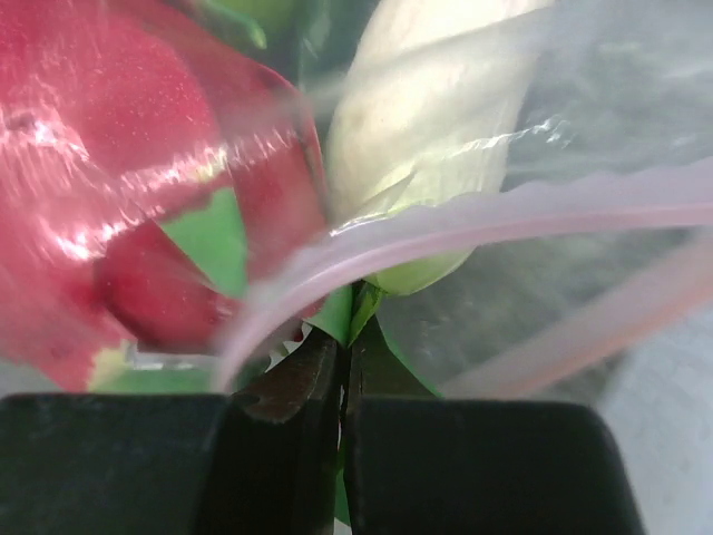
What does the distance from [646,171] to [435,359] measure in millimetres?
120

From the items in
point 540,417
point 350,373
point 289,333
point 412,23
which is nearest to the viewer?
point 540,417

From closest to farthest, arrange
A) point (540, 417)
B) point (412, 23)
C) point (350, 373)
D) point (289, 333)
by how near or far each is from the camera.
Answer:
point (540, 417), point (350, 373), point (289, 333), point (412, 23)

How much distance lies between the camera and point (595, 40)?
7.05 inches

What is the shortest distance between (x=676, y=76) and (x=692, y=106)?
0.046ft

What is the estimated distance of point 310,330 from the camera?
0.390 feet

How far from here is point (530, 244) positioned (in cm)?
18.7

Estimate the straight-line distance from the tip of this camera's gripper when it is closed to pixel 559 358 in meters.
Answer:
0.102

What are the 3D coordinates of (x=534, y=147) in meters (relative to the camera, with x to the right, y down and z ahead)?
(0.071, -0.049, 0.184)

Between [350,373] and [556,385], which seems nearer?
[350,373]

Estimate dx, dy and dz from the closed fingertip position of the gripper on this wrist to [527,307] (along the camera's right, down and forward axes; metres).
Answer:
(0.076, 0.000, 0.040)

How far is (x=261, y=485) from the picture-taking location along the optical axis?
1.78 inches

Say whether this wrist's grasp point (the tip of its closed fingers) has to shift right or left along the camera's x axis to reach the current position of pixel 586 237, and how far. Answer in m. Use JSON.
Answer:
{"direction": "right", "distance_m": 0.100}

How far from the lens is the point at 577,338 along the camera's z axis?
0.623 ft

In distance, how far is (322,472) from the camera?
0.066 meters

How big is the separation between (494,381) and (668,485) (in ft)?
0.301

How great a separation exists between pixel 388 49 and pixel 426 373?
0.139 metres

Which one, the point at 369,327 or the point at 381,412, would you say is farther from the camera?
the point at 369,327

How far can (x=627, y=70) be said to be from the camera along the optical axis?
180 millimetres

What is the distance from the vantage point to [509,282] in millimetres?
189

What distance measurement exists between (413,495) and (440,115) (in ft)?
0.533

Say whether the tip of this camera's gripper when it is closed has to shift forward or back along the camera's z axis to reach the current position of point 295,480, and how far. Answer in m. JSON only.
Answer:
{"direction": "back", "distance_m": 0.092}

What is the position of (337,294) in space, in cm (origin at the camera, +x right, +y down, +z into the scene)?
(-0.7, 0.8, 11.6)

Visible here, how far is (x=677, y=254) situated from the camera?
0.185m

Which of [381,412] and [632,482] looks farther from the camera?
[632,482]

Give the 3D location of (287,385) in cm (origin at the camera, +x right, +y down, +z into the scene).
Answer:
(-1.5, 2.3, 8.3)

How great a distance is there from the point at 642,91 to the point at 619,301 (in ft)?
0.289
